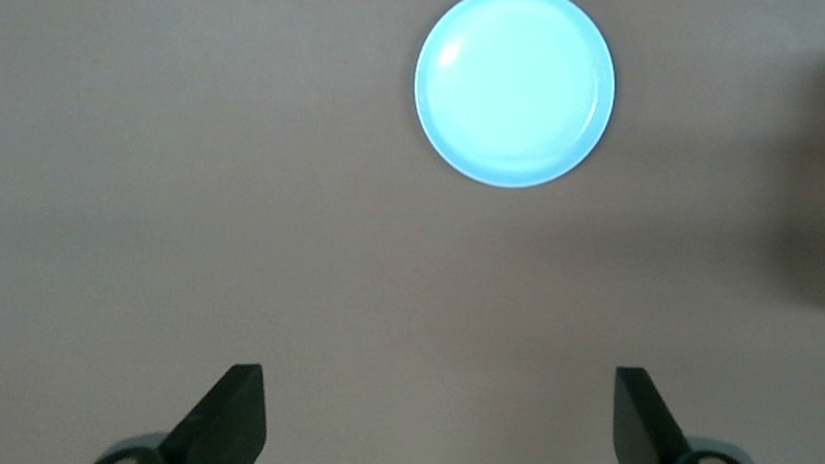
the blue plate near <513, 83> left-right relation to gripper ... Right
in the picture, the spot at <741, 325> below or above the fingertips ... Above
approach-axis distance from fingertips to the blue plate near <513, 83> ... 414 millimetres
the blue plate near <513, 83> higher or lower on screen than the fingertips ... Higher
